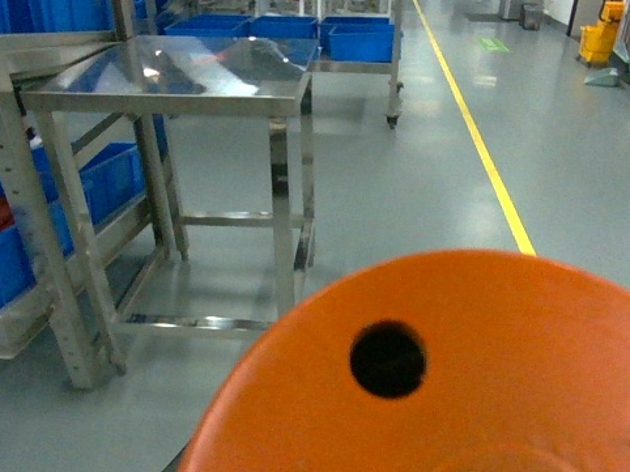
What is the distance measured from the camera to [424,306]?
0.079 m

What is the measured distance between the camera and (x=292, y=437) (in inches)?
2.68

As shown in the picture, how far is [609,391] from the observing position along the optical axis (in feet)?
0.223

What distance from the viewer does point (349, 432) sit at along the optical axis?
6.8 centimetres

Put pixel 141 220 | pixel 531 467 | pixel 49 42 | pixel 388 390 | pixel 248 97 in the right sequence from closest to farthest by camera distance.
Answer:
pixel 531 467 < pixel 388 390 < pixel 248 97 < pixel 49 42 < pixel 141 220

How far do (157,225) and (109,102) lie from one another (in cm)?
88.0

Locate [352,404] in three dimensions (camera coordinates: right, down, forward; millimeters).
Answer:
(5, 23, 71)

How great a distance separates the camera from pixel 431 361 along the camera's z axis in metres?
0.074

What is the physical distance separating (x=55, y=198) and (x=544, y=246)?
5.775 feet

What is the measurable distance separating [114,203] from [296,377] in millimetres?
1806

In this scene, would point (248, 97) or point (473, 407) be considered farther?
point (248, 97)

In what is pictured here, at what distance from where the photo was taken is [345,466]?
0.065 metres

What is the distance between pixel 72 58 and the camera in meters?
1.263

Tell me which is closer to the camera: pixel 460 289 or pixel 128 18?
pixel 460 289

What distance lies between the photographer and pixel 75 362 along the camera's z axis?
4.421 feet

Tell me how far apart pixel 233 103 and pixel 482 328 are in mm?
1008

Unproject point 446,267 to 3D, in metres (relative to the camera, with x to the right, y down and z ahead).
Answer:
(0.020, 0.005, 0.081)

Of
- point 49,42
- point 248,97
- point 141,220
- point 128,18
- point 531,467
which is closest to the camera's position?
point 531,467

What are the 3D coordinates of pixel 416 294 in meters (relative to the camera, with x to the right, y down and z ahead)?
(0.015, 0.009, 0.080)

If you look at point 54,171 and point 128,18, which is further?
point 128,18

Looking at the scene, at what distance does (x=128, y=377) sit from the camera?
1.473 m

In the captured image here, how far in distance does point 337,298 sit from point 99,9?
5.622 feet

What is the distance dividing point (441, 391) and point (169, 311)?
1.738 m
